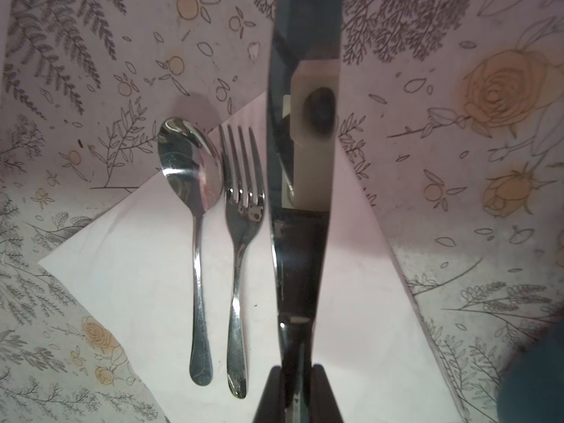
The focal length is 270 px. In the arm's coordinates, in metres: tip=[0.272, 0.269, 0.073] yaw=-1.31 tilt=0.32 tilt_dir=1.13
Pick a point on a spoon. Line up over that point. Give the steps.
Spoon: at (191, 161)
Going straight down, the gripper lands at: (322, 298)
Offset right in the picture: about -0.060 m
Offset up in the picture: about 0.070 m
Picture right, in the arm's axes = (cos(yaw), sin(yaw)) = (cos(-1.31), sin(-1.31)) = (0.258, -0.966)
Picture up, in the arm's axes = (-sin(yaw), cos(yaw)) = (0.966, 0.258)
Move = offset right * picture right + offset up * picture up = -0.060 * (0.258, -0.966) + 0.070 * (0.966, 0.258) = (0.052, 0.076) m
New position = tip + move = (0.272, 0.269) + (0.052, 0.076) = (0.324, 0.345) m
Distance to move = sqrt(0.052^2 + 0.076^2) = 0.092 m
Lined up to begin with (within 0.02 m)? 0.092 >= 0.02, so no
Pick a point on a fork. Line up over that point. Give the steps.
Fork: at (244, 193)
Going straight down, the gripper lands at: (322, 298)
Offset right in the picture: about -0.042 m
Offset up in the picture: about 0.055 m
Picture right, in the arm's axes = (cos(yaw), sin(yaw)) = (cos(-1.31), sin(-1.31)) = (0.258, -0.966)
Picture up, in the arm's axes = (-sin(yaw), cos(yaw)) = (0.966, 0.258)
Move = offset right * picture right + offset up * picture up = -0.042 * (0.258, -0.966) + 0.055 * (0.966, 0.258) = (0.042, 0.055) m
New position = tip + move = (0.272, 0.269) + (0.042, 0.055) = (0.314, 0.324) m
Distance to move = sqrt(0.042^2 + 0.055^2) = 0.069 m
Lined up to begin with (within 0.02 m)? 0.069 >= 0.02, so no
